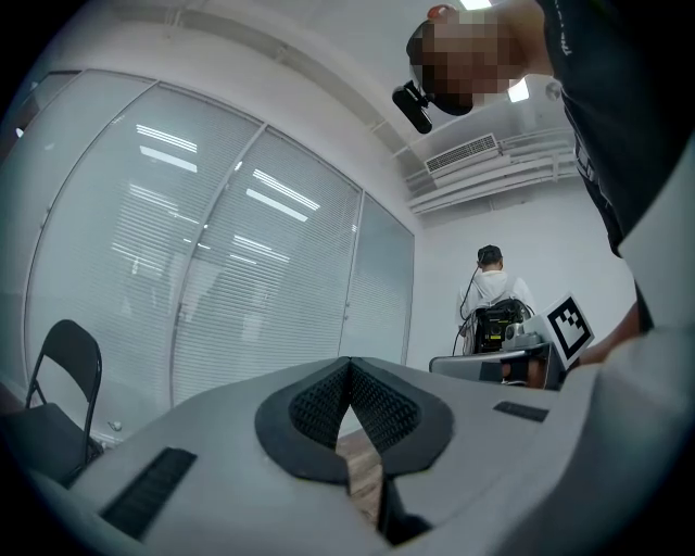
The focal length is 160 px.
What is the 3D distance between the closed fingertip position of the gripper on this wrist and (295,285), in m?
1.105

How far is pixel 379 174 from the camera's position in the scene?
2030 mm

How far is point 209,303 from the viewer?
77.1cm

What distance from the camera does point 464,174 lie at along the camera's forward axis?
5.590 ft

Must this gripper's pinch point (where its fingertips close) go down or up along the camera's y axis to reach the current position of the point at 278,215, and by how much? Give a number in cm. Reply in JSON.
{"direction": "up", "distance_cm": 50.8}

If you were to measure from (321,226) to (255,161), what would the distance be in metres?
0.749

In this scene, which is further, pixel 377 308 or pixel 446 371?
pixel 377 308

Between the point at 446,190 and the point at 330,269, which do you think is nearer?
the point at 330,269

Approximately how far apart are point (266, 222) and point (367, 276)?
103.0 centimetres

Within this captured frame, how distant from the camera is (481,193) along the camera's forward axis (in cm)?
173.7

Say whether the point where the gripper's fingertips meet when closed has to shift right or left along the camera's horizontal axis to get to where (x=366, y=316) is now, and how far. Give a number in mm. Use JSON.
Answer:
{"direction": "right", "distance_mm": 164}

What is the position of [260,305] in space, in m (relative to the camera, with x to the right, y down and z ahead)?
(-0.567, 0.181, 0.968)

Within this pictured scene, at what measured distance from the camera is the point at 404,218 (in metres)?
2.310

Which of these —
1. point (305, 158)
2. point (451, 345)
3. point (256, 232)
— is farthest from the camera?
point (451, 345)

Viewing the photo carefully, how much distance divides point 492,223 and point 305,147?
258.8 cm

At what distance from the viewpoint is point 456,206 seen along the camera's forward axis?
2.316m

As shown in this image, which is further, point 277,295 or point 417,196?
point 417,196

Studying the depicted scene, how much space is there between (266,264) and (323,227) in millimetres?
577

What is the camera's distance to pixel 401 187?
2400 mm

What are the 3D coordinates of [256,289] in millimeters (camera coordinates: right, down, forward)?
(-587, 77, 967)

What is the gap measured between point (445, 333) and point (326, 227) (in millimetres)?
1890

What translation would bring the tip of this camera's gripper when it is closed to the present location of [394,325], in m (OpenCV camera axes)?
(0.532, 0.509, 1.732)

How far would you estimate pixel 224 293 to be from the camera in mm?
835

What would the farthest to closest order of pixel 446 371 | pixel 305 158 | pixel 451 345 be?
pixel 451 345 → pixel 305 158 → pixel 446 371

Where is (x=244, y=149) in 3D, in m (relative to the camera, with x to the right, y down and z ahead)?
(-0.783, -0.969, 0.926)

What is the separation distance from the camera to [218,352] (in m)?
0.766

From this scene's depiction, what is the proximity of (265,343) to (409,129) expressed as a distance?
3.024 metres
